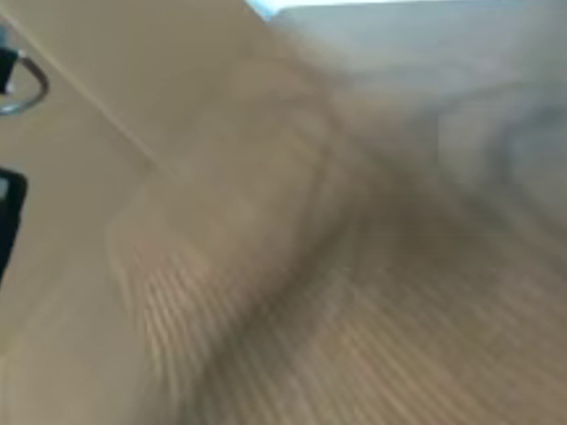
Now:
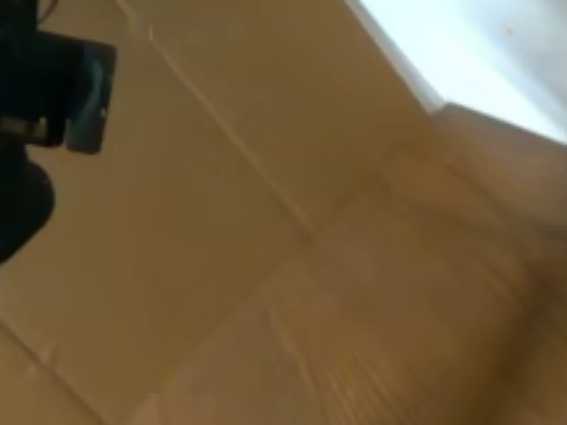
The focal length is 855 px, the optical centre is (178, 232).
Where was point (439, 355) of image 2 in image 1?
[242, 231]
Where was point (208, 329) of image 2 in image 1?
[55, 279]
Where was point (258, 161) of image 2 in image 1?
[86, 87]
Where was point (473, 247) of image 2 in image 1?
[286, 121]
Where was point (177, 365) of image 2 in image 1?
[26, 323]
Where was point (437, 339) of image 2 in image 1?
[242, 217]
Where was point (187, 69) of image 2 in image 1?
out of view
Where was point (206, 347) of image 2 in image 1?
[52, 298]
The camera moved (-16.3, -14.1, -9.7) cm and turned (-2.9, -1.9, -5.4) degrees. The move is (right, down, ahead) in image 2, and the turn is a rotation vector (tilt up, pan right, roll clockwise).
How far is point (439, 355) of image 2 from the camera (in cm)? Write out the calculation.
In image 1: (242, 231)
Lens distortion: small
With the camera's turn undone = (242, 231) rotated by (2.9, 1.9, 5.4) degrees = (273, 195)
Parallax in x = 273 - 439 = -166 px
Pixels from centre = 273 - 178 = 95 px
Depth = (focal length × move right - pixels from centre × move ahead) / parallax = (855 × (-16.3) - 95 × (-9.7)) / (-166) = (-13936.5 - (-921.5)) / (-166) = -13015 / (-166) = 78.4 cm
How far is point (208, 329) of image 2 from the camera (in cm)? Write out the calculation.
In image 1: (55, 279)
Lens distortion: small
With the camera's turn undone = (55, 279) rotated by (2.9, 1.9, 5.4) degrees = (82, 225)
Parallax in x = 82 - 208 = -126 px
Pixels from centre = 82 - 178 = -96 px
Depth = (focal length × move right - pixels from centre × move ahead) / parallax = (855 × (-16.3) - (-96) × (-9.7)) / (-126) = (-13936.5 - 931.2) / (-126) = -14867.7 / (-126) = 118.0 cm
